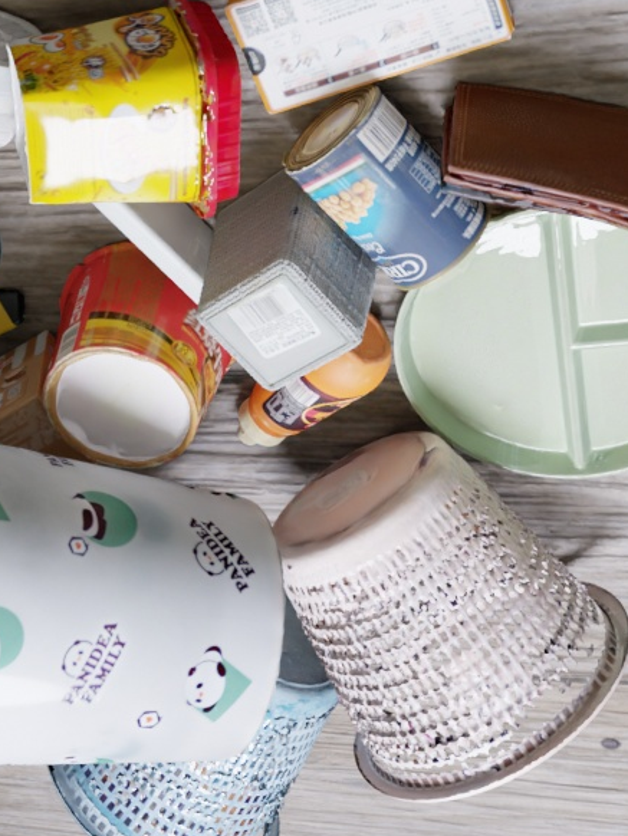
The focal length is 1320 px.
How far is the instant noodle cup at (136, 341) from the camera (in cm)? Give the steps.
Edges: (130, 243), (132, 469)
Physical size ≈ 15.9 cm
Size in the image = √((132 - 130)² + (469 - 243)²) = 226 px
Distance = focal length × physical size / size in the image = 1320 × 15.9 / 226 = 92.9 cm
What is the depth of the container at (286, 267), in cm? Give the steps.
Edges: (219, 212), (355, 347)
Physical size ≈ 12.3 cm
Size in the image = √((355 - 219)² + (347 - 212)²) = 192 px
Distance = focal length × physical size / size in the image = 1320 × 12.3 / 192 = 84.6 cm
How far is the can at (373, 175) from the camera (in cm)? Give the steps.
Edges: (319, 114), (456, 263)
Physical size ≈ 12.5 cm
Size in the image = √((456 - 319)² + (263 - 114)²) = 202 px
Distance = focal length × physical size / size in the image = 1320 × 12.5 / 202 = 81.7 cm
